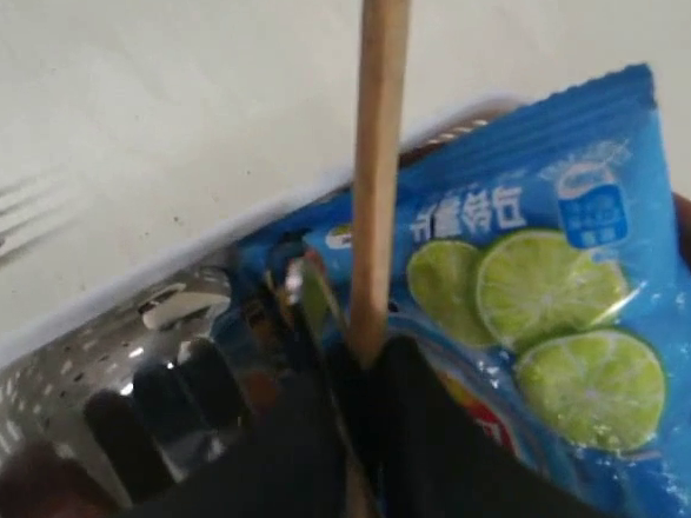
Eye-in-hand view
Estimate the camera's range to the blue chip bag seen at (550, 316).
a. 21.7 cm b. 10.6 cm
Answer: b
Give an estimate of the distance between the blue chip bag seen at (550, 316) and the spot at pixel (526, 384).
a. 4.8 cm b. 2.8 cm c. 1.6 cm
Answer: c
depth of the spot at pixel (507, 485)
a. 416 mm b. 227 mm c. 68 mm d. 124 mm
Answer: c
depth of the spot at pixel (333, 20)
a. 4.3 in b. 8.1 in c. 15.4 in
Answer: b
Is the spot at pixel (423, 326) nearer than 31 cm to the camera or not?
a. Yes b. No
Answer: a
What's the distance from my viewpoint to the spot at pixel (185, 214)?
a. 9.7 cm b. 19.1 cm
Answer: b
